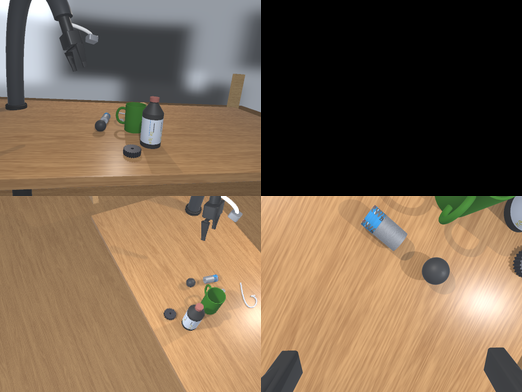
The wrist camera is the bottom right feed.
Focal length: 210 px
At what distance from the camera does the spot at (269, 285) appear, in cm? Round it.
30
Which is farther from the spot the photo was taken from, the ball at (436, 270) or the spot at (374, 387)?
spot at (374, 387)
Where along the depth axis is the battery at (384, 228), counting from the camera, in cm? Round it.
29
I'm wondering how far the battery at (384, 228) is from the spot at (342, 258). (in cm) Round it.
8
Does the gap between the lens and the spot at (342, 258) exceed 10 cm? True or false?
True
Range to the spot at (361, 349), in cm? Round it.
34
